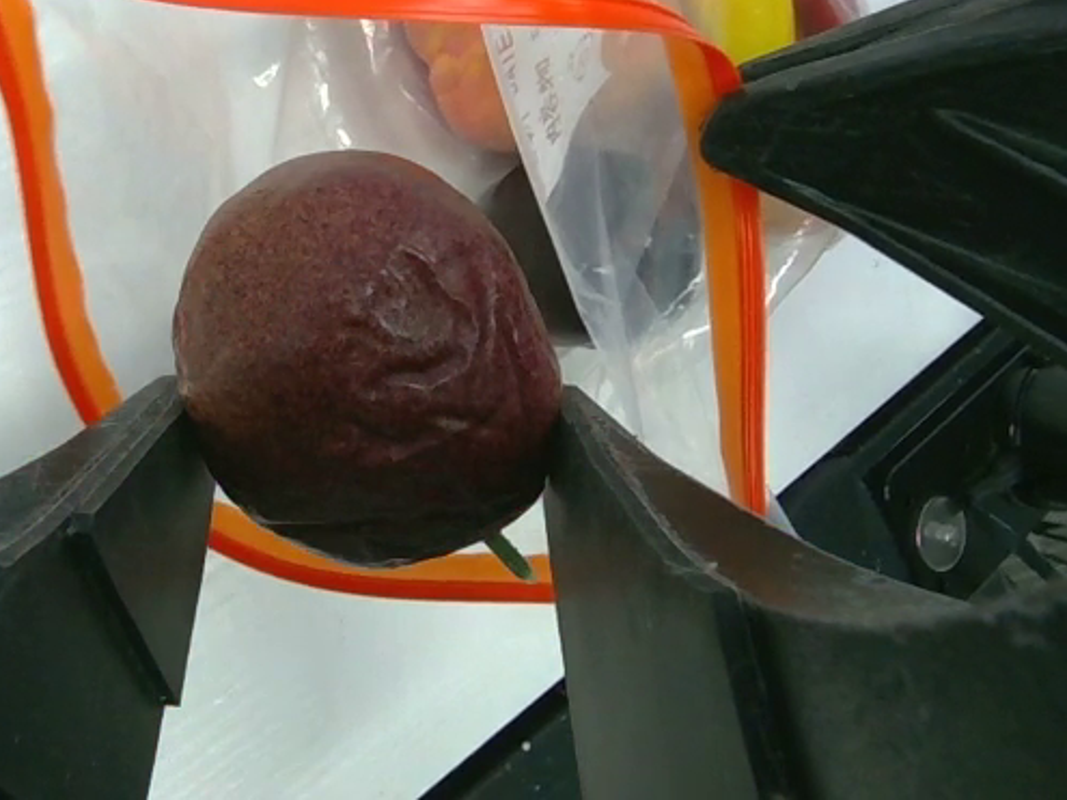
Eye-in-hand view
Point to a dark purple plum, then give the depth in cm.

[369, 352], 11.7 cm

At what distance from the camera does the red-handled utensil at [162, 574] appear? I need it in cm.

red-handled utensil not visible

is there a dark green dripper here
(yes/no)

no

